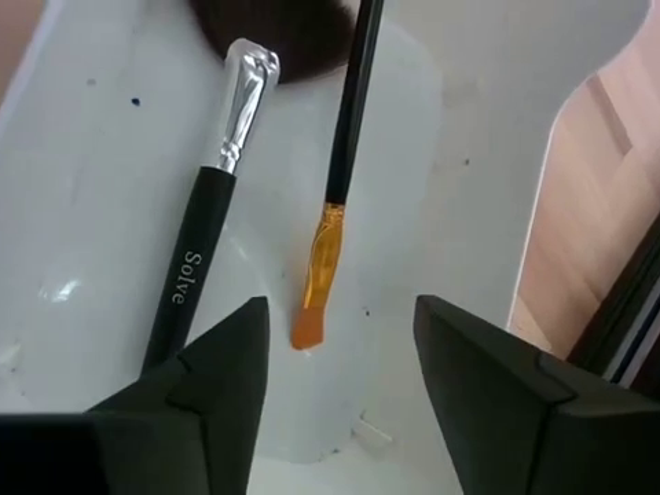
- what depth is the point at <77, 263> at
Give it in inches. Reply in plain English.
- The point at <77, 263> is at a depth of 5.2 inches.
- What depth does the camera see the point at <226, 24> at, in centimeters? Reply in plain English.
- Measured from the camera, the point at <226, 24> is 15.2 centimeters away.
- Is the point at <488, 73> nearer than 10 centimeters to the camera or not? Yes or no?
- No
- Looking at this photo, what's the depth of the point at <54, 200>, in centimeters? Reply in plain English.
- The point at <54, 200> lies at roughly 13.0 centimeters from the camera.
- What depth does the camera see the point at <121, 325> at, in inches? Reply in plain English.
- The distance from the camera to the point at <121, 325> is 5.4 inches.
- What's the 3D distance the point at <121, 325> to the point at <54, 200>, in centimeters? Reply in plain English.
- The direct distance between the point at <121, 325> and the point at <54, 200> works out to 4.3 centimeters.
